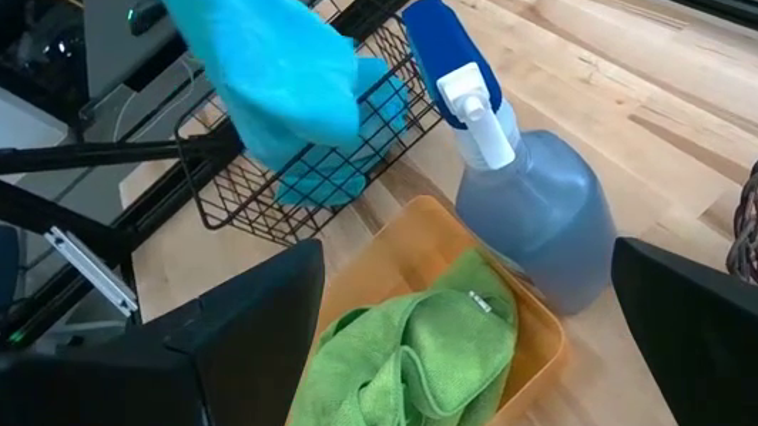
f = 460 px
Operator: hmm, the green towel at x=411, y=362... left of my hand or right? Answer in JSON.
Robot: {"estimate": "left"}
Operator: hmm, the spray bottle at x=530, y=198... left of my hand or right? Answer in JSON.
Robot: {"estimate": "right"}
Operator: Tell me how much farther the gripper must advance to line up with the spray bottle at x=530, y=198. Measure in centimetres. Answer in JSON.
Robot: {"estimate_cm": 17.5}
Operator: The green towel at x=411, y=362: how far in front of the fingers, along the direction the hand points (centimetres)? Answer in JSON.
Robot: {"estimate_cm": 16.9}
